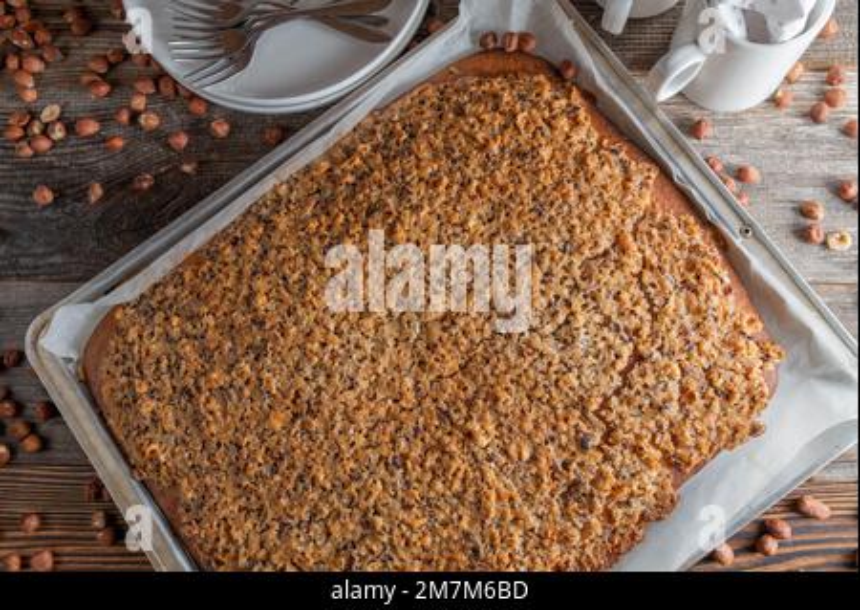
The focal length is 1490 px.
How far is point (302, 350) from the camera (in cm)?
94.9
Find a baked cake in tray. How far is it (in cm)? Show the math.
Position in the image: (440, 387)
Edge pixels: (113, 433), (738, 283)
Size in pixels = √((738 - 113)² + (433 - 283)²) = 643 px
Actual size ≈ 41.0 cm
Depth = focal length · actual size / size in pixels = 1490 · 41.0 / 643 = 95.0 cm
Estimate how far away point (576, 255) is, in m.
0.949
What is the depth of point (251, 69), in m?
1.030
